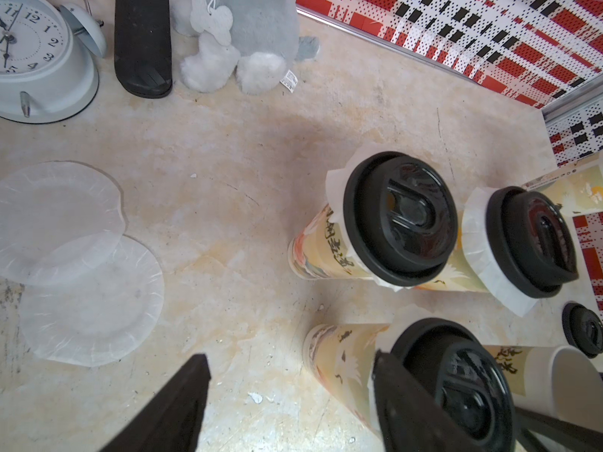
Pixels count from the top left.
Q: If the gripper always grabs whichever remaining object is closest to the camera, would it grab the black lid @ column 400, row 212 later than the white alarm clock @ column 18, row 60? Answer in JSON.
A: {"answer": "no"}
Q: Suppose a hand presses on the camera-view left side of the white alarm clock @ column 18, row 60 and shoves it sideways; will the white alarm clock @ column 18, row 60 go toward the gripper or away from the gripper? Answer in JSON.
A: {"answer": "toward the gripper"}
Q: Which half of a mirrored copy of this photo contains the cup @ column 551, row 375, left or right? Answer in JSON.
A: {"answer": "left"}
Q: A stop to keep the cup @ column 551, row 375 from being shoved away by the gripper should go on which side of the cup @ column 551, row 375, right or left, in the camera's view? Answer in JSON.
A: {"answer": "right"}
Q: Suppose a depth sensor read the white alarm clock @ column 18, row 60 as exactly as far away as the black lid @ column 400, row 212, and the reading for the black lid @ column 400, row 212 was accurate. Was the reading for the white alarm clock @ column 18, row 60 too high or too low? Answer in JSON.
A: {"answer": "too low"}
Q: Gripper yanks the white alarm clock @ column 18, row 60 sideways, camera view: which way does it go, left or right? Answer in JSON.
A: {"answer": "right"}
